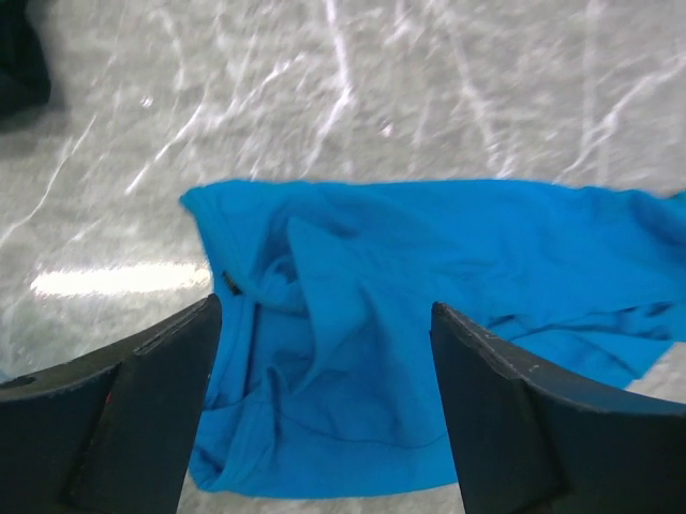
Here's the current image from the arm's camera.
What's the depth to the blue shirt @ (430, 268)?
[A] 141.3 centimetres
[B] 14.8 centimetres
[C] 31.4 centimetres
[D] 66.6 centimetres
[C]
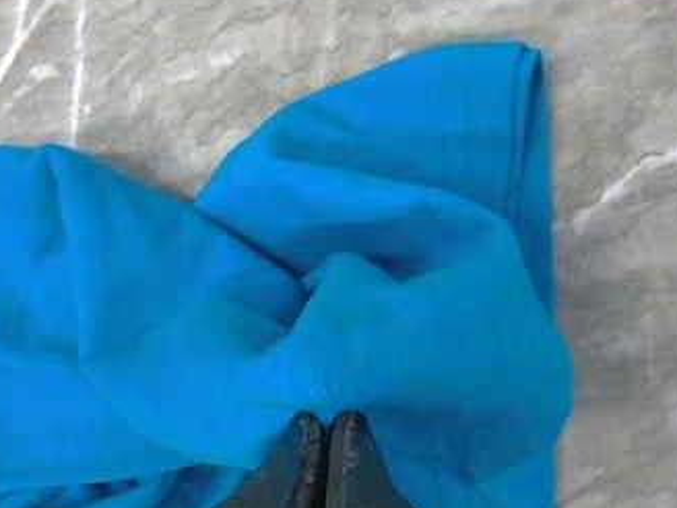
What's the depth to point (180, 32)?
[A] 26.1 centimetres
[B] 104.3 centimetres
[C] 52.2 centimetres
[A]
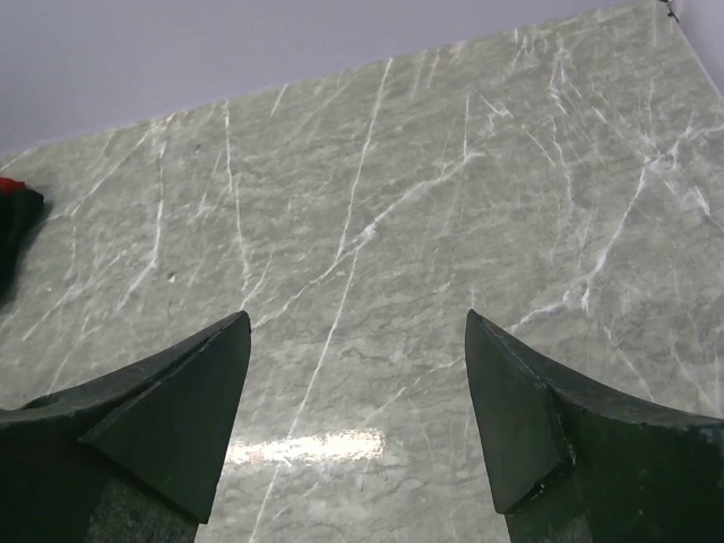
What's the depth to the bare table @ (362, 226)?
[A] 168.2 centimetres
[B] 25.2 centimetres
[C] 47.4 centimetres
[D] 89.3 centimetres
[C]
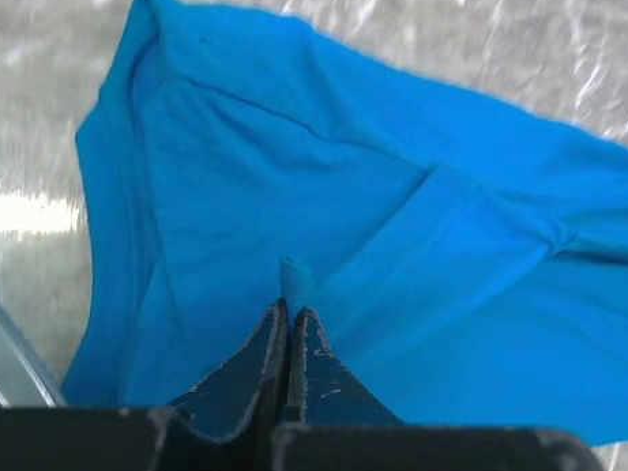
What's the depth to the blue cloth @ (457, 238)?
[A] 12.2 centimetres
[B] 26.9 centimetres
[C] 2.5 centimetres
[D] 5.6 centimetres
[B]
